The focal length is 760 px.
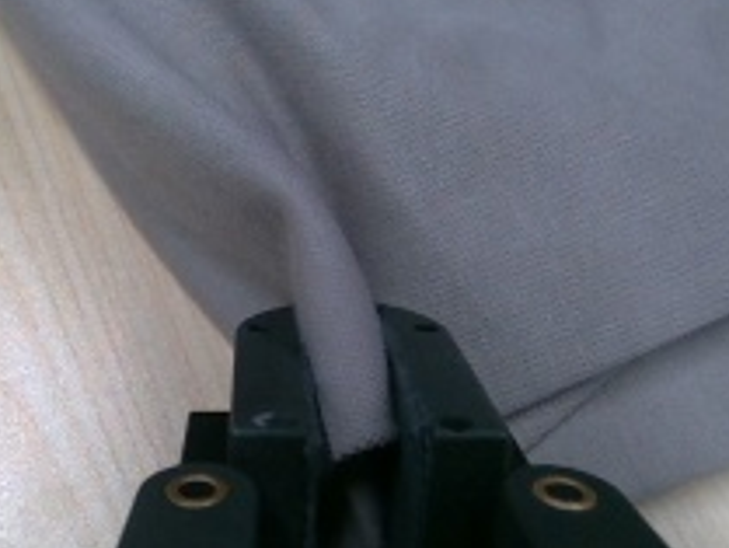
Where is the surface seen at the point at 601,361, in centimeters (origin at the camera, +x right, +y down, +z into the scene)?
(3.2, 1.2, 10.8)

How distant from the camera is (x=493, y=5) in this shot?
0.490ft

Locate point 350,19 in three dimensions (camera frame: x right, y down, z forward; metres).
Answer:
(-0.003, -0.044, 0.136)

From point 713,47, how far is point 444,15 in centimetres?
5.4

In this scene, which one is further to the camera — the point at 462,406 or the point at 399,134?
the point at 399,134

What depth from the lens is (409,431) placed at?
0.250ft

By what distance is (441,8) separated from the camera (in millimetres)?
145

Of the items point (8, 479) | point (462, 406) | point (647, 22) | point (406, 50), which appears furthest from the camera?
point (647, 22)

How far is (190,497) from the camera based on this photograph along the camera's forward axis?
0.068 metres

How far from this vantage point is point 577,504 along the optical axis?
0.224ft

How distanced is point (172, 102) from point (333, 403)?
5.1cm

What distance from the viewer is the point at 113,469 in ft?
0.345

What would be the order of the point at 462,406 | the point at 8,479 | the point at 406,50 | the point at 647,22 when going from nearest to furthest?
the point at 462,406 → the point at 8,479 → the point at 406,50 → the point at 647,22

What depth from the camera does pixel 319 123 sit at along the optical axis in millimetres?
117

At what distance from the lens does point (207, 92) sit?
117 mm

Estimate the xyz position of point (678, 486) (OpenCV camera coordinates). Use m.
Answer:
(0.039, 0.027, 0.101)

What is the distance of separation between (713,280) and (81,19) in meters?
0.104

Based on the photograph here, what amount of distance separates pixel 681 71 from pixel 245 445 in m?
0.117

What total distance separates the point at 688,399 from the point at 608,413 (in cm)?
1.1

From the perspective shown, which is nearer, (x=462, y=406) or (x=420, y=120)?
(x=462, y=406)

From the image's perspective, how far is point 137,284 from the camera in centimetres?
10.4

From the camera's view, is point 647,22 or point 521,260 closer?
point 521,260

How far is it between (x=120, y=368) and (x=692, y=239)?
8.9 cm
